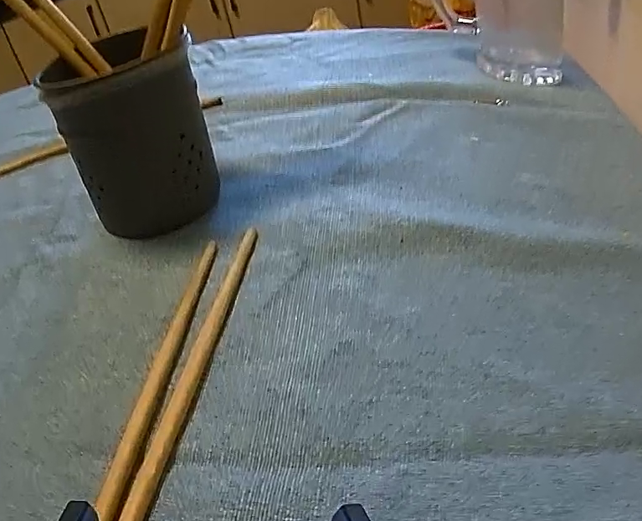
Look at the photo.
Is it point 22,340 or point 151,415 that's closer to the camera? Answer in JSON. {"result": "point 151,415"}
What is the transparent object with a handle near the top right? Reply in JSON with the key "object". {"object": "glass mug"}
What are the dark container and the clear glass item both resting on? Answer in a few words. a cloth-covered table
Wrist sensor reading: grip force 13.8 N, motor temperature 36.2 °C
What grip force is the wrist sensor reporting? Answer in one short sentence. The grip force is 13.8 N.
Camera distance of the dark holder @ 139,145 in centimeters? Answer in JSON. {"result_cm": 23.6}
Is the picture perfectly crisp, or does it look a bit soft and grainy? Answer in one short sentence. The picture looks a bit soft and grainy.
